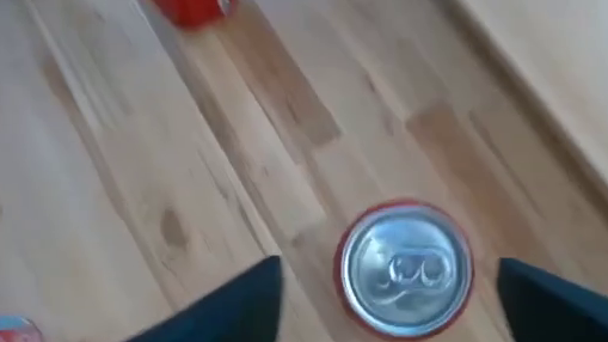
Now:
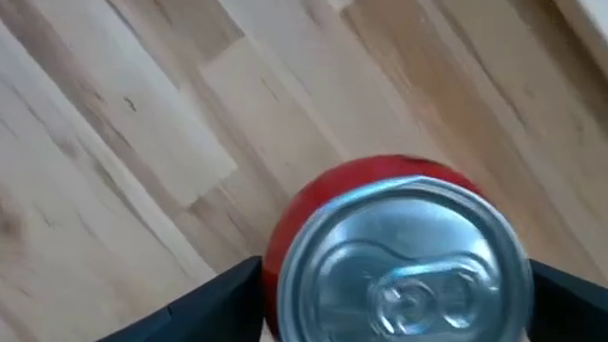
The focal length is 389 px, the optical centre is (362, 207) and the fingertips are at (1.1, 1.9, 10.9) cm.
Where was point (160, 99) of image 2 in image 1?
[284, 170]
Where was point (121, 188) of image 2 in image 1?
[252, 224]
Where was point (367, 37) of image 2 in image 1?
[422, 140]
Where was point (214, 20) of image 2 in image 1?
[324, 124]
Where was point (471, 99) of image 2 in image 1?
[494, 186]
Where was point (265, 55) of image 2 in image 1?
[354, 147]
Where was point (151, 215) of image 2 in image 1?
[267, 244]
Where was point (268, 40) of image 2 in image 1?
[357, 138]
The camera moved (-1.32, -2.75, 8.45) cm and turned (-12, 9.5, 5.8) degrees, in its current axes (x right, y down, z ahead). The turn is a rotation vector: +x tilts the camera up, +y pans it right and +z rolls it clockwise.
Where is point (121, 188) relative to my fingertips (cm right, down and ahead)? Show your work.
Match in image 1: (252, 224)
Lens distortion: too large to triangulate
Depth by eye ≈ 19.4 cm
Right of the camera ≈ -12.2 cm
Down from the camera ≈ -1.0 cm
Offset = (right, down, depth) - fingertips = (-12.2, -1.0, 19.4) - (1.1, 1.9, 10.9) = (-13.3, -2.9, 8.5) cm
Is that point where the fingertips would close? no
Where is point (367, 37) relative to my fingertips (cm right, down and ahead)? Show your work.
Match in image 1: (422, 140)
Lens distortion: small
Without the rotation = (422, 140) rotated by (12, -9.5, -5.8) degrees = (347, 50)
Shift in x = 347 - 367 = -20 px
Pixels from centre = 347 - 362 = -15 px
Depth = (focal length · move right - pixels from centre · move ahead) / shift = (389 · (-1.32) - (-15) · 8.45) / (-20) = (-513.48 - (-126.75)) / (-20) = -386.73 / (-20) = 19.3 cm
Right of the camera = (x - centre x) · depth / focal length = (367 - 362) · 19.3 / 389 = 0.2 cm
Down from the camera = (y - centre y) · depth / focal length = (37 - 207) · 19.3 / 389 = -8.4 cm
Offset = (right, down, depth) - fingertips = (0.2, -8.4, 19.3) - (1.1, 1.9, 10.9) = (-0.9, -10.3, 8.4) cm
Is that point where the fingertips would close? no
